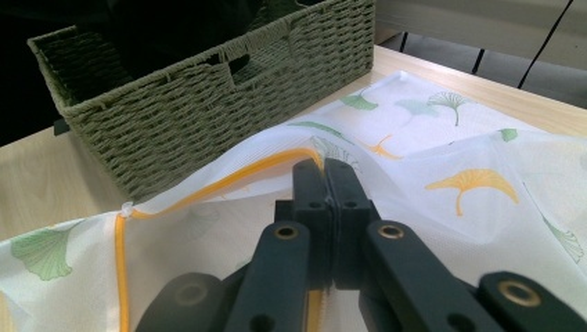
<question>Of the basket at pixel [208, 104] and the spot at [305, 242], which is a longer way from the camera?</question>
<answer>The basket at pixel [208, 104].</answer>
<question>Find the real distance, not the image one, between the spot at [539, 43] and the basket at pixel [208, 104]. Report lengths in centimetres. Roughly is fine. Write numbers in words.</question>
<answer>One hundred forty-three centimetres.</answer>
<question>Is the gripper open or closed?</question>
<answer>The gripper is closed.</answer>
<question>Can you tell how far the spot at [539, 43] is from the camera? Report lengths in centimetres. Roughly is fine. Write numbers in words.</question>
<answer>One hundred seventeen centimetres.</answer>
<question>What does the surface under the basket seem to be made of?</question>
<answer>Light-coloured wood</answer>
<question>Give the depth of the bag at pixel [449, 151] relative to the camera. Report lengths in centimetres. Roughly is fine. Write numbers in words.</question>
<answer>Twenty-nine centimetres.</answer>
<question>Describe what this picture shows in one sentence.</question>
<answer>A black gripper is over a white mesh bag with green and yellow leaf prints and yellow trim, lying on a light wooden surface beside a green woven basket.</answer>
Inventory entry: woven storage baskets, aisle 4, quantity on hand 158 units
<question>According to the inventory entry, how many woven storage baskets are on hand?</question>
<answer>There are 158 units on hand.</answer>
